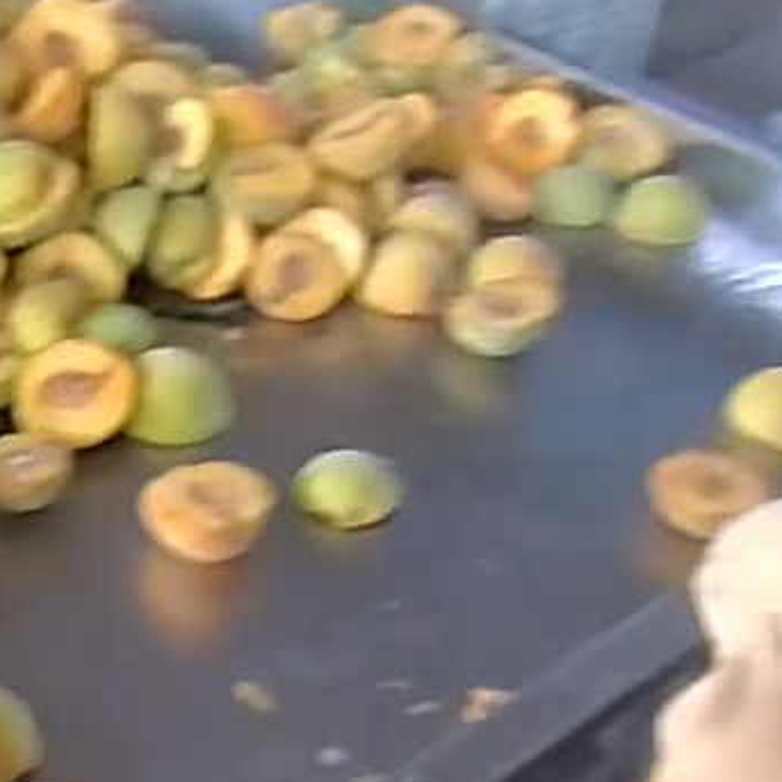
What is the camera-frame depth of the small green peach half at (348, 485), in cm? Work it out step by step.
Opposite edges: (292, 490), (404, 490)
Actual size parallel to the image plane ≈ 6.0 cm
Size in pixels = 404 − 292 = 112 px
Focal length ≈ 1280 px
Depth = focal length × actual size / size in pixels = 1280 × 6.0 / 112 = 68.6 cm
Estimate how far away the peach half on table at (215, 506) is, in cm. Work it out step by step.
Opposite edges: (135, 507), (276, 507)
Actual size parallel to the image plane ≈ 7.2 cm
Size in pixels = 276 − 135 = 141 px
Depth = focal length × actual size / size in pixels = 1280 × 7.2 / 141 = 65.4 cm
